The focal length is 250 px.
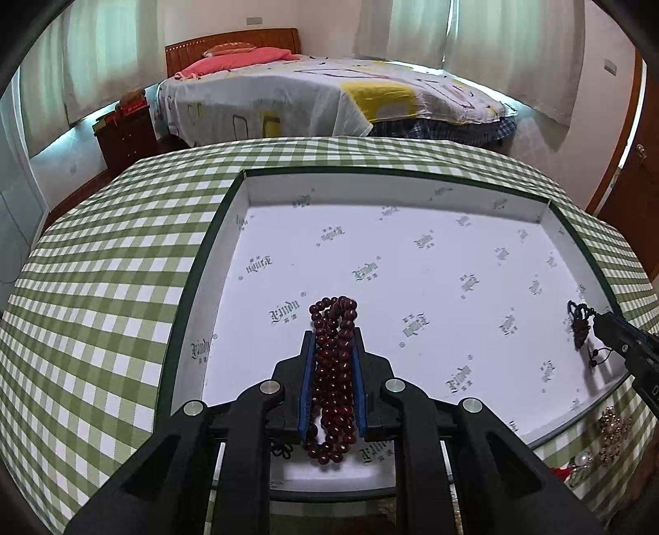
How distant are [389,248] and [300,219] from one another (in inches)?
2.93

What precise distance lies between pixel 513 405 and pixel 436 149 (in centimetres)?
39.5

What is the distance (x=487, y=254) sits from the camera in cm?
18.5

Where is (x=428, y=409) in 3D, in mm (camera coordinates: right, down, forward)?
(29, 41, 65)

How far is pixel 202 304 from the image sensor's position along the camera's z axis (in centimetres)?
12.6

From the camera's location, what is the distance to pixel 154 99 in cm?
124.1

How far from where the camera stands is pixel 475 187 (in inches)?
8.02

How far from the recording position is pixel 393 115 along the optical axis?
452 millimetres

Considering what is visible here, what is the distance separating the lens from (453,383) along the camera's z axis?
4.72 inches

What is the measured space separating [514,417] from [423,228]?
0.525 feet

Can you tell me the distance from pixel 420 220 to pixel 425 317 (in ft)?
0.317

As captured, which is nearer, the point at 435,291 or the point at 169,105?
the point at 435,291

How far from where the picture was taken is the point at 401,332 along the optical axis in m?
0.141

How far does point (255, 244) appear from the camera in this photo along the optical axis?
0.181 m

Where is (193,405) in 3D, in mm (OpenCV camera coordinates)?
(-45, 42, 65)

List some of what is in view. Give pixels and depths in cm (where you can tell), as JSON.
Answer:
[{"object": "dark red bead string", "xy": [334, 370]}, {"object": "shallow white box", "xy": [396, 187], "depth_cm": 20.6}, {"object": "wooden nightstand", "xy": [123, 135]}, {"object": "bed", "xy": [329, 94], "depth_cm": 37.4}]

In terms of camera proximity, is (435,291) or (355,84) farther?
(355,84)

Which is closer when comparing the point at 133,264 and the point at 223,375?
the point at 223,375
